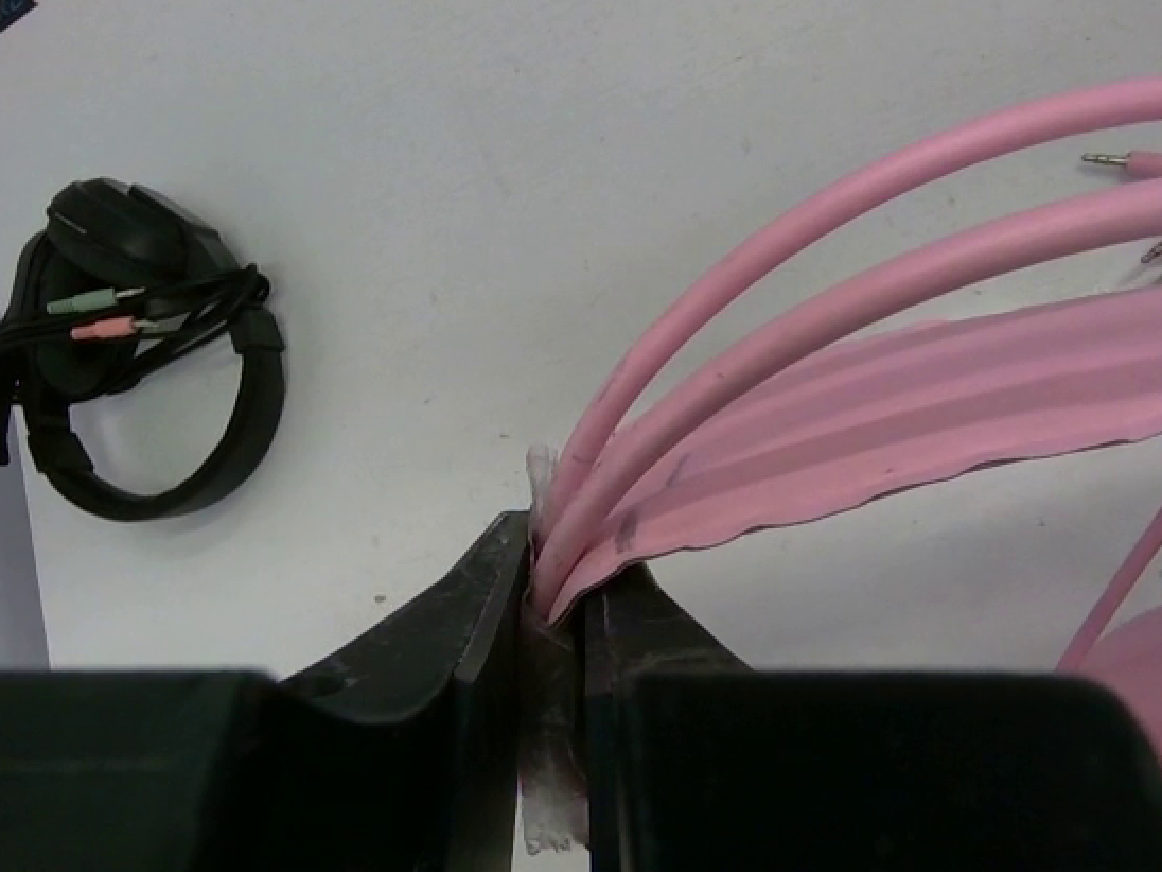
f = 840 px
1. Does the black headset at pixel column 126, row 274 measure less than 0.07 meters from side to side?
No
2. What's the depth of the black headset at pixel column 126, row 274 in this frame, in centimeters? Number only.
41.8
